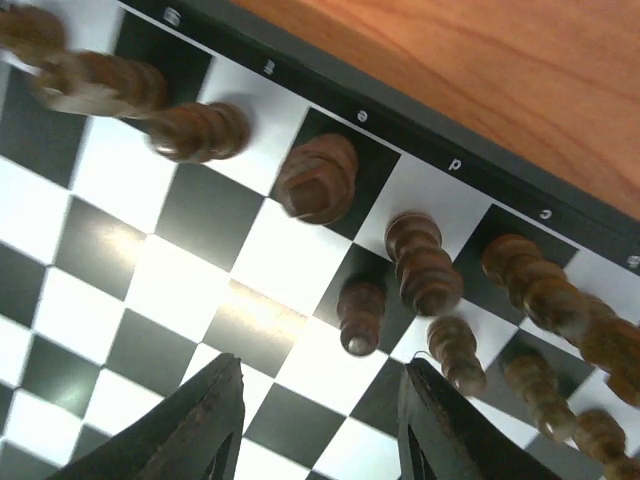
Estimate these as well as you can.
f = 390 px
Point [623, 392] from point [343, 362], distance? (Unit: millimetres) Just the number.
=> 82
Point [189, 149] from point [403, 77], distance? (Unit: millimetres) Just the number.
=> 77
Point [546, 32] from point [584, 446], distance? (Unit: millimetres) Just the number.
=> 138
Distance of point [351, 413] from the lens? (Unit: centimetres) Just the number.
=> 14.9
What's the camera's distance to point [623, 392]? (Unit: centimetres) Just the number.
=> 9.9
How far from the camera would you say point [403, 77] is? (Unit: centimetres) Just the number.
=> 12.8
